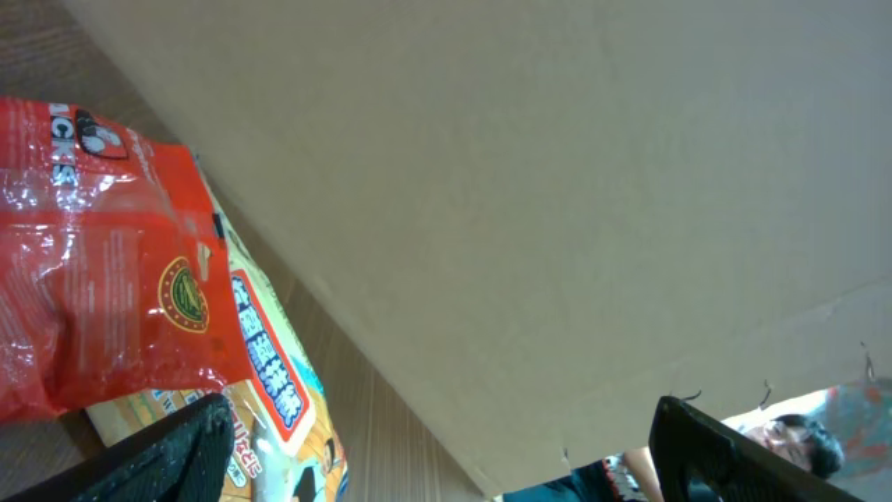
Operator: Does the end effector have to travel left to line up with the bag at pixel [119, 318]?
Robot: yes
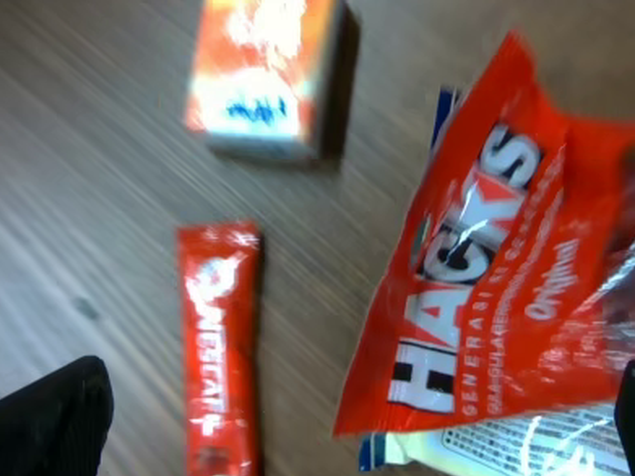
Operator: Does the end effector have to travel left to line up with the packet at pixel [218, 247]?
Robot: yes
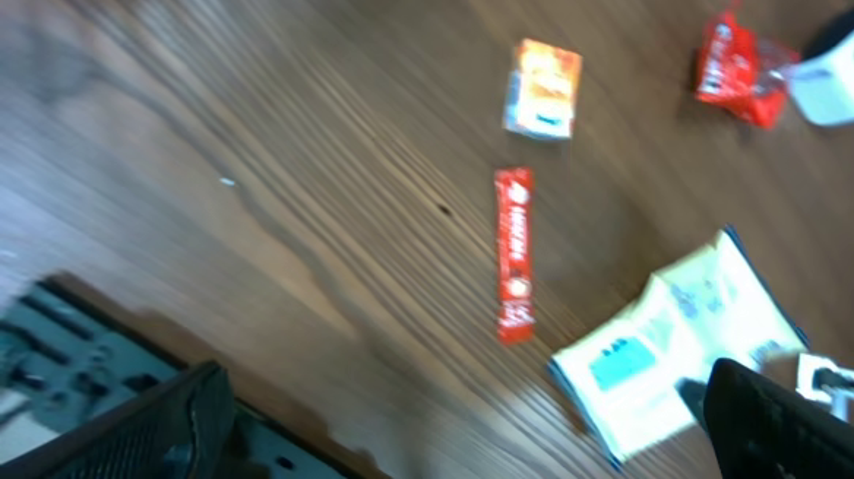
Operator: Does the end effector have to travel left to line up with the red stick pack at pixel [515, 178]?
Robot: no
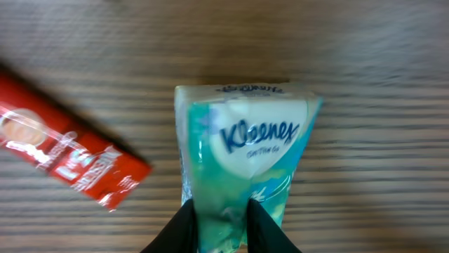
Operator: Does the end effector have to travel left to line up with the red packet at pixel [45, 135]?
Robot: yes
